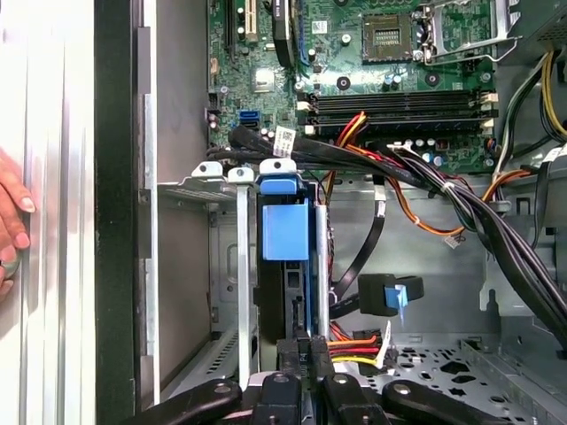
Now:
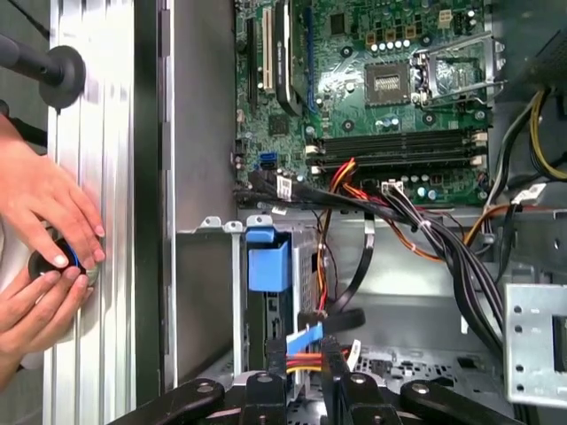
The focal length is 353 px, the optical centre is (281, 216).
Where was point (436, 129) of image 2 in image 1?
[440, 90]
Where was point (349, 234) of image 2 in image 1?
[343, 207]
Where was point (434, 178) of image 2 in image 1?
[440, 143]
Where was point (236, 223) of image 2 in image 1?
[245, 170]
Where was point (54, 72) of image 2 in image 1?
out of view
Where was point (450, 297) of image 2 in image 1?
[451, 274]
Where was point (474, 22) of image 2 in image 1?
out of view
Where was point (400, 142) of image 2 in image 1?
[403, 102]
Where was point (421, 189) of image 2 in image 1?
[426, 155]
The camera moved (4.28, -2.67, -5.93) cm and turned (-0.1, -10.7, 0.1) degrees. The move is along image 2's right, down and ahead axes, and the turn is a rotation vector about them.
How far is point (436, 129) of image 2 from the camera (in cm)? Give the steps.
Same point in image 1: (440, 90)
Lens distortion: small
With the camera's turn undone = (440, 90) rotated by (0.1, 10.7, -0.1) degrees = (528, 75)
Parallax in x = 528 - 436 = 92 px
Pixels from centre = 528 - 281 = 247 px
Depth = (focal length * move right - pixels from centre * move ahead) / parallax = (353 * 4.28 - 247 * (-5.93)) / 92 = (1510.84 - (-1464.71)) / 92 = 2975.55 / 92 = 32.3 cm
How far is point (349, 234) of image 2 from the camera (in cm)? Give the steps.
Same point in image 1: (343, 207)
Lens distortion: small
With the camera's turn undone = (343, 207) rotated by (0.1, 10.7, -0.1) degrees = (414, 206)
Parallax in x = 414 - 349 = 65 px
Pixels from centre = 414 - 281 = 133 px
Depth = (focal length * move right - pixels from centre * move ahead) / parallax = (353 * 4.28 - 133 * (-5.93)) / 65 = (1510.84 - (-788.69)) / 65 = 2299.53 / 65 = 35.4 cm
